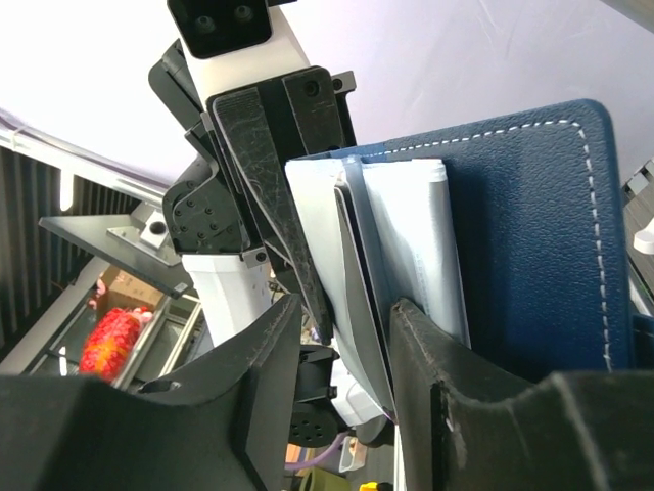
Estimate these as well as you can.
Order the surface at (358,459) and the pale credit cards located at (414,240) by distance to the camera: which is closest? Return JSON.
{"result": "pale credit cards located at (414,240)"}
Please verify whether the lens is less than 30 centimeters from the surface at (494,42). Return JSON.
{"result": false}
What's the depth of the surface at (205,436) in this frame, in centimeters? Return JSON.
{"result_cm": 5.0}
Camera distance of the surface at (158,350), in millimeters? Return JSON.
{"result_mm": 4029}
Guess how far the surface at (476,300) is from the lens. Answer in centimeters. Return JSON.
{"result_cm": 12.1}
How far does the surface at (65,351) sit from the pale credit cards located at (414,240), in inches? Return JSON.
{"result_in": 177.6}
